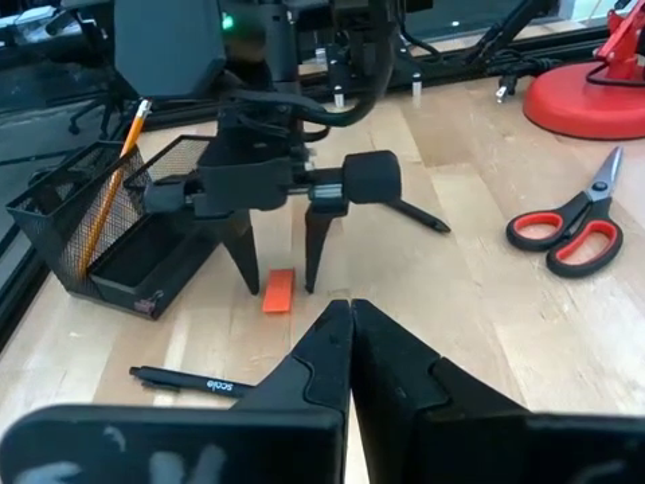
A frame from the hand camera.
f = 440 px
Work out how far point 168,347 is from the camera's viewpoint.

32.1 cm

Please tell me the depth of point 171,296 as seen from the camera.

35.6 cm

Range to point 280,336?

31.7 cm

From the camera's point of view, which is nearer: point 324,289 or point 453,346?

Point 453,346

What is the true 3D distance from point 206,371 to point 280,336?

5.8 cm

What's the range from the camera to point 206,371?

30.1 cm

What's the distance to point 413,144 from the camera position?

50.2 cm

